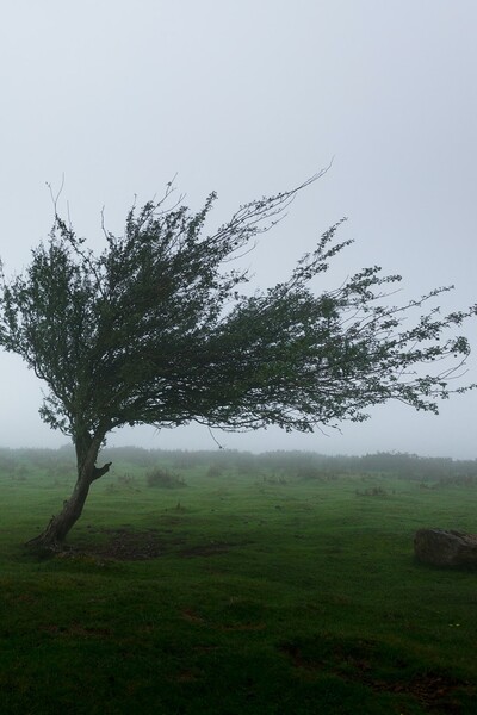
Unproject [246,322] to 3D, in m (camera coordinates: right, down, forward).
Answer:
(0.33, -1.48, 22.89)

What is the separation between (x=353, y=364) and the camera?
2234 centimetres

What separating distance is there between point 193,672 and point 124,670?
1.44 metres

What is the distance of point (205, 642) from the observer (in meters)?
13.0

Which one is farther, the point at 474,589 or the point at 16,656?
the point at 474,589

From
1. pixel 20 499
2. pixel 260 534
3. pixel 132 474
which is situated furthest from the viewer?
pixel 132 474

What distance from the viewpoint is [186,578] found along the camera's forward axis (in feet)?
63.7

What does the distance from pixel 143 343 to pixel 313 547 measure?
42.5 ft

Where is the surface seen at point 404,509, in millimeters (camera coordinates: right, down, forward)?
(12980, 11863, 42562)

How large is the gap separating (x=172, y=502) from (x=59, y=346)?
2510 centimetres

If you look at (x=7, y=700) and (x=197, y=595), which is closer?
(x=7, y=700)

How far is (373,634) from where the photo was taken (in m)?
14.0

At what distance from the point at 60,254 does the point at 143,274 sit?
14.1 feet

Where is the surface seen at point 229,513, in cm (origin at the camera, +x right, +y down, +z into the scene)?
(-63, 1102, 3862)

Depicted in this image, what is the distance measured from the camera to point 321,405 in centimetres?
2436

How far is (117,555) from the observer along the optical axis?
78.3ft

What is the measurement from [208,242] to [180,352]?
193 inches

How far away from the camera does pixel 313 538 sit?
29.3 metres

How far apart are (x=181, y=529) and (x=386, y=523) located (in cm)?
1304

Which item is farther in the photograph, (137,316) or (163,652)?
(137,316)

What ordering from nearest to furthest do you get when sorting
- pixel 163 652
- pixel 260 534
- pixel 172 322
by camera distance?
pixel 163 652
pixel 172 322
pixel 260 534

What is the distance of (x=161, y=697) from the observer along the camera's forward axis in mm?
10484

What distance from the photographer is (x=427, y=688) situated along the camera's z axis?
11.4 m
